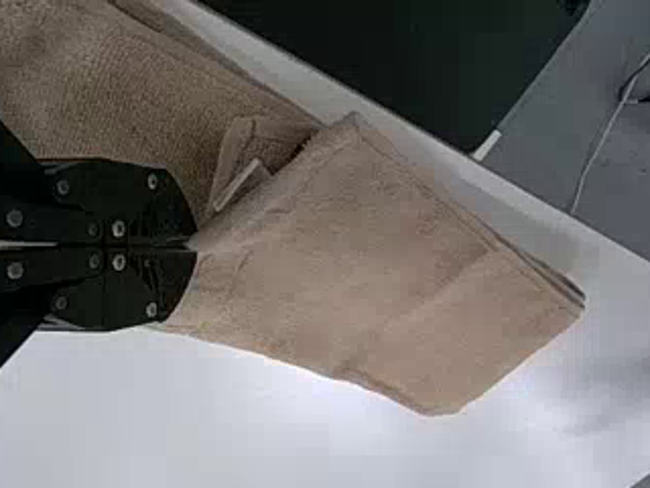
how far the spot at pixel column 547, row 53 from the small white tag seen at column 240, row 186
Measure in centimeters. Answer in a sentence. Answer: My estimate is 71.6 cm.
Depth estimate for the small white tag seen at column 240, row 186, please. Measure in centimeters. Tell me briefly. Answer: 23.3 cm or so.
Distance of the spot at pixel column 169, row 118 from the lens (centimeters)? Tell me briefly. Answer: 23.2 cm or so.
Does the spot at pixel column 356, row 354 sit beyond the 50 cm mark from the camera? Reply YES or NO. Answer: NO
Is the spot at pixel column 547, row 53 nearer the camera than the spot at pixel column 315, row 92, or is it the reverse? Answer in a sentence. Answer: The spot at pixel column 315, row 92 is closest.
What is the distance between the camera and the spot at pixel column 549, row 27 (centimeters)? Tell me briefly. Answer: 70.3 cm from the camera.
